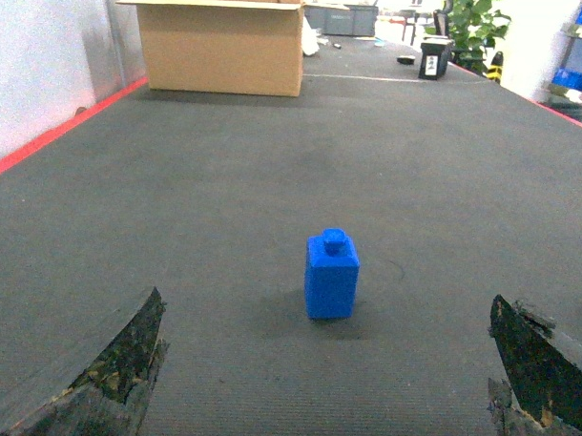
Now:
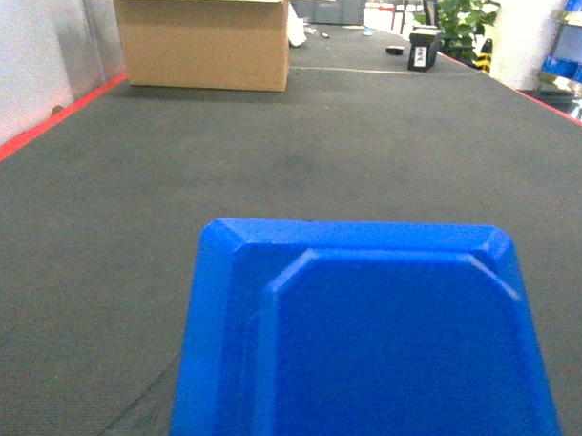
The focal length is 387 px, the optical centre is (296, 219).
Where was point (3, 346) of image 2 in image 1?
[39, 317]
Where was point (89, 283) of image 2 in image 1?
[116, 264]
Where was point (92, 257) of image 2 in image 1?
[118, 241]
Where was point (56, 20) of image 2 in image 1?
[82, 26]
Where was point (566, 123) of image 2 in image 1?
[578, 131]
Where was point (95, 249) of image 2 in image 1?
[121, 234]
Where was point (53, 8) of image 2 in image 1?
[81, 14]
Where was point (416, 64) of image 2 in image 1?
[427, 72]
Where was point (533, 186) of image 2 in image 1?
[543, 186]
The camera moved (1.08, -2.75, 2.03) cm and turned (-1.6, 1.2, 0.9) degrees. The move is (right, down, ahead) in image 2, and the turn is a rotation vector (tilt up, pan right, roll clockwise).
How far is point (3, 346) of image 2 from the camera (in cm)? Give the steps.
In image 1: (39, 317)
Lens distortion: small
With the camera's turn undone = (39, 317) rotated by (1.6, -1.2, -0.9) degrees = (30, 311)
Shift in y = 311 − 346 = -35 px
Pixels from centre = 311 − 219 = 92 px
Depth = (focal length × move down − pixels from centre × move ahead) / shift = (387 × (-2.75) − 92 × 2.03) / (-35) = (-1064.25 − 186.76) / (-35) = -1251.01 / (-35) = 35.7 cm
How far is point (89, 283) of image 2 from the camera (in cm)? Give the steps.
In image 1: (116, 264)
Lens distortion: small
With the camera's turn undone = (116, 264) rotated by (1.6, -1.2, -0.9) degrees = (107, 256)
Shift in y = 256 − 283 = -27 px
Pixels from centre = 256 − 219 = 37 px
Depth = (focal length × move down − pixels from centre × move ahead) / shift = (387 × (-2.75) − 37 × 2.03) / (-27) = (-1064.25 − 75.11) / (-27) = -1139.36 / (-27) = 42.2 cm
